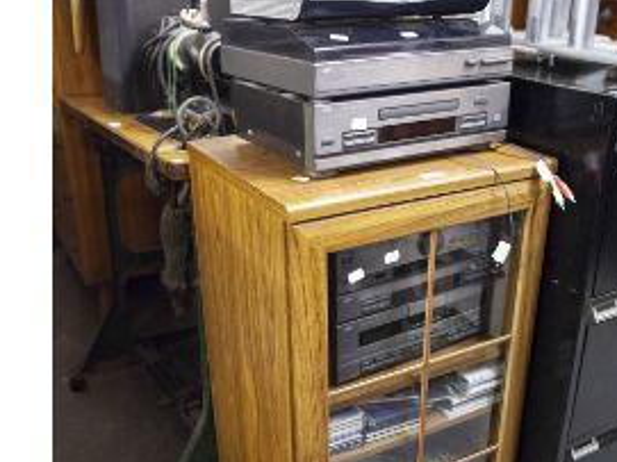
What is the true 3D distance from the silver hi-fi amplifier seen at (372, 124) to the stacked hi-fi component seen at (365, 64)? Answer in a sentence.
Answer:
That's roughly 0.3 ft.
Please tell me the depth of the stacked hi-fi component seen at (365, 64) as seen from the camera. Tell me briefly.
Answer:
4.5 ft.
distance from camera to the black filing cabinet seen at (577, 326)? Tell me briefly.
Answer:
5.3 ft or so.
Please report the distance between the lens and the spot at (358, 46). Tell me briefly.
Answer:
4.5 ft from the camera.
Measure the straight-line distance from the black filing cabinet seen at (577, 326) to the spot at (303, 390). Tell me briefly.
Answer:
approx 1.7 ft
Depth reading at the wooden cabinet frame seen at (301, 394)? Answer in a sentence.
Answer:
I'd estimate 4.8 ft.
